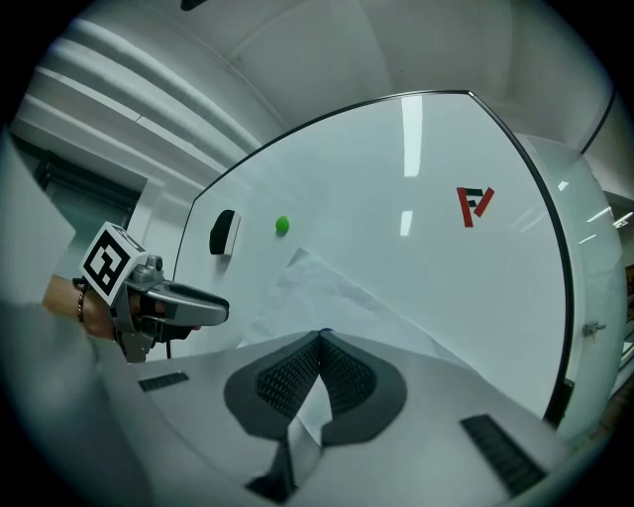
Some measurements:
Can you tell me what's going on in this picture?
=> A fisheye view shows a gripper's dark jaws over a white board with a paper sheet, a small green object and a red-and-black logo, while a hand at the left holds another gripper-like device.
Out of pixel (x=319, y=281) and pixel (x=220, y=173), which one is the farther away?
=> Pixel (x=220, y=173)
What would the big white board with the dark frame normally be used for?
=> It is normally used for writing or drawing on with markers that can be wiped off.
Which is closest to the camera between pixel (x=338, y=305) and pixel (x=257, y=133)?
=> Pixel (x=338, y=305)
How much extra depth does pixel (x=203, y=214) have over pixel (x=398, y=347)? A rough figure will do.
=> 38 centimeters
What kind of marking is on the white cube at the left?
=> A black-and-white square marker pattern
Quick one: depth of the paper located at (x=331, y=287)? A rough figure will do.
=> 20 centimeters
